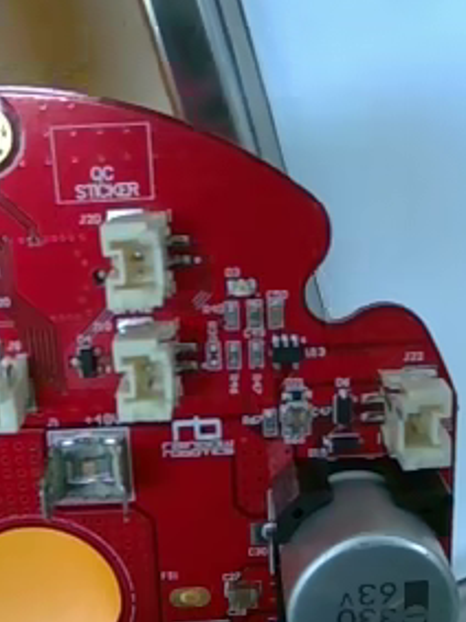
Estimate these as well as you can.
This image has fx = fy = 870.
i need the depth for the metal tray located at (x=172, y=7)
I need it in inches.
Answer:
Estimated at 6.9 inches.
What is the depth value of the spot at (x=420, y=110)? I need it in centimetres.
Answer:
Close to 21.4 centimetres.
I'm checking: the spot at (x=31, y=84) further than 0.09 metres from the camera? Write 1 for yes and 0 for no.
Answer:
1
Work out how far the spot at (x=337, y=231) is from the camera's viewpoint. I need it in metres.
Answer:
I'd estimate 0.220 metres.
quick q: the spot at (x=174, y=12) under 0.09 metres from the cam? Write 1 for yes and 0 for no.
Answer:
0
